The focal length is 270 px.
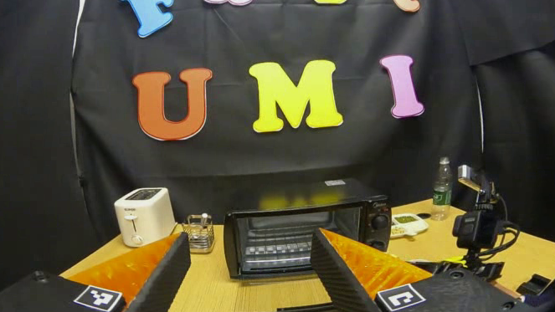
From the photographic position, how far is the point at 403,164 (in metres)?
0.942

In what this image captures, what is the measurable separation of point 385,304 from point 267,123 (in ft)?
2.814

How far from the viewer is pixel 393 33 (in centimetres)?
90.8

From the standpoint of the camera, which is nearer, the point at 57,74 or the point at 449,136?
the point at 57,74

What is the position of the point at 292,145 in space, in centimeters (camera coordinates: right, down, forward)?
(5.2, -4.1, 91.1)

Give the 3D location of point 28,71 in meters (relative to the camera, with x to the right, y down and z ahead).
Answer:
(-0.797, -0.269, 0.530)

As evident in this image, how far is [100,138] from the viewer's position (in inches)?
32.07

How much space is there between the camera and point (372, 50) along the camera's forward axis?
2.975ft

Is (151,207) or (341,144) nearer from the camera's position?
(151,207)

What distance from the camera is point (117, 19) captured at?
80.4cm

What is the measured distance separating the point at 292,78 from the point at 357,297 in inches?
35.57

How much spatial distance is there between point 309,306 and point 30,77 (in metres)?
1.020

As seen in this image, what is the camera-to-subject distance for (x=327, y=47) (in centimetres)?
90.4

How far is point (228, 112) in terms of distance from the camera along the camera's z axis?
88.7 centimetres

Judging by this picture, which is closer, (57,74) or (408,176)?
(57,74)

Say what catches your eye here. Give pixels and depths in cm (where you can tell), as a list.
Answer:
- small glass jar (200, 231)
- black electric oven (308, 222): 67.6 cm
- stand (478, 227)
- white toaster (144, 216): 58.3 cm

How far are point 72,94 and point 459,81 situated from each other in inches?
62.44

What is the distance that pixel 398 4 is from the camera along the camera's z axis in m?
0.879
